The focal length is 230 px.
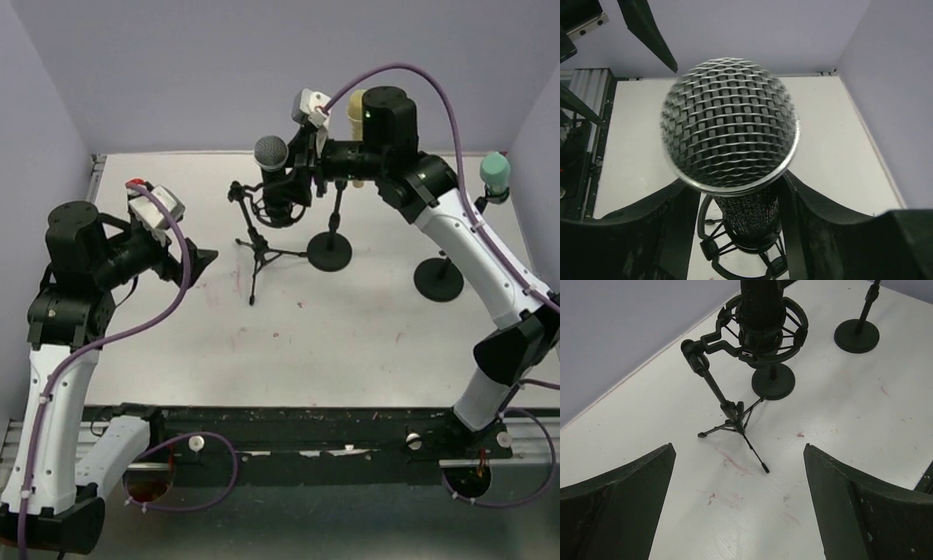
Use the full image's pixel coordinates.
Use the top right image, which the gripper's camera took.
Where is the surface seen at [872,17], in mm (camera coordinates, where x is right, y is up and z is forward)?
(347, 343, 629)

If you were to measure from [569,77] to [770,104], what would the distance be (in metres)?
0.78

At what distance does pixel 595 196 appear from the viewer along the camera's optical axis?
496mm

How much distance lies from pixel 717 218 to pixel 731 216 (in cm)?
39.7

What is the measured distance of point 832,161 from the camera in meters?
0.60

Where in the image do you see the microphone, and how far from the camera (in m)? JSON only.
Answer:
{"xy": [730, 122], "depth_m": 0.093}

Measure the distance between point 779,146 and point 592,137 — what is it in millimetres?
613

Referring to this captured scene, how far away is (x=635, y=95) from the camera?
2.115 ft

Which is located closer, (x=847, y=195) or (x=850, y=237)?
(x=850, y=237)

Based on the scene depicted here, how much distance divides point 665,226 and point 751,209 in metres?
0.04

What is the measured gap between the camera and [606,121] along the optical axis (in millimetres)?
595

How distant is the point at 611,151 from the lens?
1.806 ft

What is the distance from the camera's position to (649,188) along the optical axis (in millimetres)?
515

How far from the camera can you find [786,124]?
99 mm

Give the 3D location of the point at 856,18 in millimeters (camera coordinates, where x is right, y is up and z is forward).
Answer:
(319, 362, 667)

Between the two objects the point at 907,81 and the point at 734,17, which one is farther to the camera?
the point at 734,17

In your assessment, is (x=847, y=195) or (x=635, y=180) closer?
(x=635, y=180)

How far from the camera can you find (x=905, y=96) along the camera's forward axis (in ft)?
1.79
